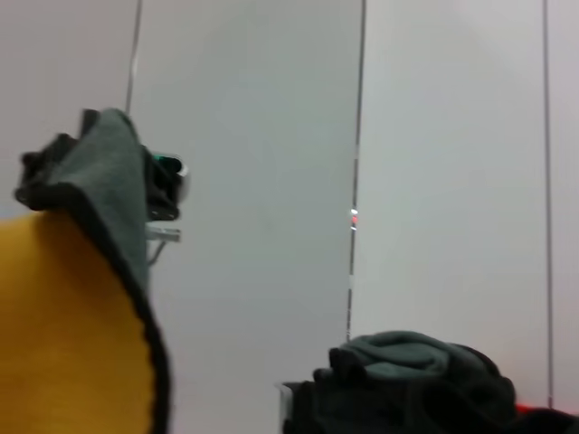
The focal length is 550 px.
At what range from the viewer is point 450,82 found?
80.7 centimetres

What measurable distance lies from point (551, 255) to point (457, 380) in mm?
193

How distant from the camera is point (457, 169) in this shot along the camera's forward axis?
2.542ft

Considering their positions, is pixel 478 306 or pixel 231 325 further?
pixel 231 325

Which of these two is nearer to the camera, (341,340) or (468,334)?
(468,334)

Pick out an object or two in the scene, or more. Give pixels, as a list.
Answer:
- towel (71,307)

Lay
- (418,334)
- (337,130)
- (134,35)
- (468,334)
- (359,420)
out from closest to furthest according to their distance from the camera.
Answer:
(359,420), (418,334), (468,334), (134,35), (337,130)

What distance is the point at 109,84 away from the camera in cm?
83.0

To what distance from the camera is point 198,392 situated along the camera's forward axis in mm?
830

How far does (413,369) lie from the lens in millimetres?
560

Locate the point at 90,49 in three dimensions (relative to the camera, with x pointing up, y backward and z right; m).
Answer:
(0.252, -0.822, -0.305)

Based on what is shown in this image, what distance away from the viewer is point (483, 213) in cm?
72.4

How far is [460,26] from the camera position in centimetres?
80.3

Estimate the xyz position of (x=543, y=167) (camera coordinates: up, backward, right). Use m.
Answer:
(0.060, -0.651, 0.292)

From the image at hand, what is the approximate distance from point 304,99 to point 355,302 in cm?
37.1

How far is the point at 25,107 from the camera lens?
776 millimetres

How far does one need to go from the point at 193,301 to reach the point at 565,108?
0.572m

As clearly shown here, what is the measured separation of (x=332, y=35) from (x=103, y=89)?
17.07 inches
